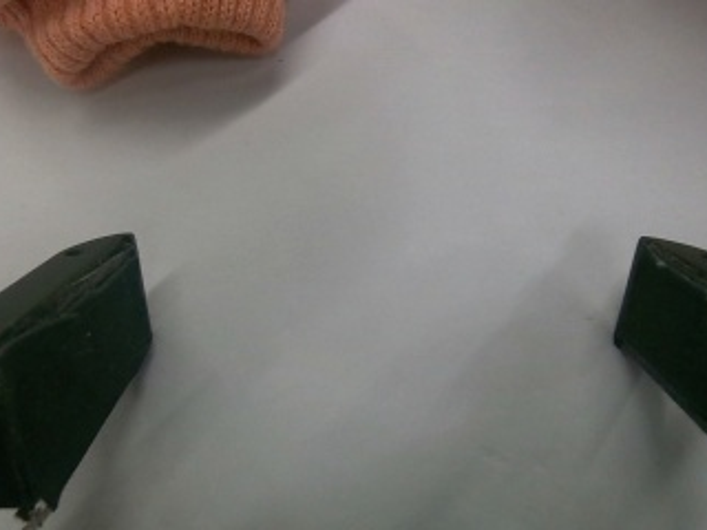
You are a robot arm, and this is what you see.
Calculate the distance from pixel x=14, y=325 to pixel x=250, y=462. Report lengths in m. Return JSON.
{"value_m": 0.048}
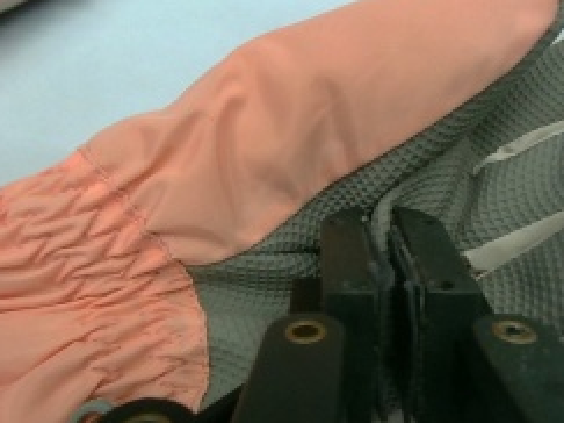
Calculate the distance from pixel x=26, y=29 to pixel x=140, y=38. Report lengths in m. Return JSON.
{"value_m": 0.040}
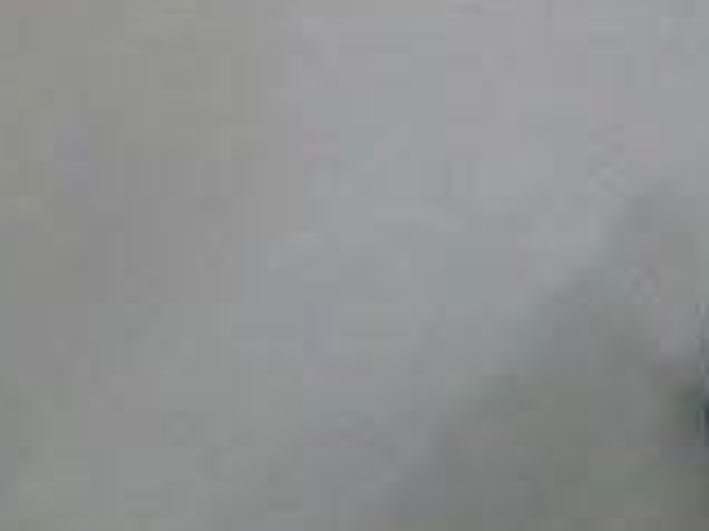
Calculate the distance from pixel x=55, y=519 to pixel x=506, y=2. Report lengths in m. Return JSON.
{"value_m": 0.083}
